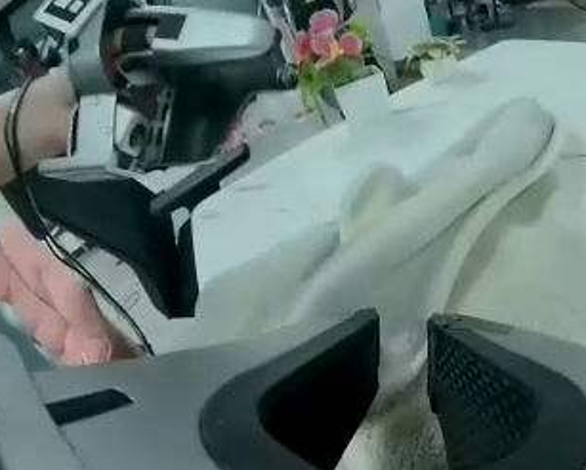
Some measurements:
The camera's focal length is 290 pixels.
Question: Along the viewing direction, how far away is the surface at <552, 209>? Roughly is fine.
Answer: About 13 cm.

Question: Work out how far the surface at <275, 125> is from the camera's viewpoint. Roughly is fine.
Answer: About 265 cm.

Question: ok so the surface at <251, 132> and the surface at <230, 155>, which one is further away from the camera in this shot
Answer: The surface at <251, 132>.

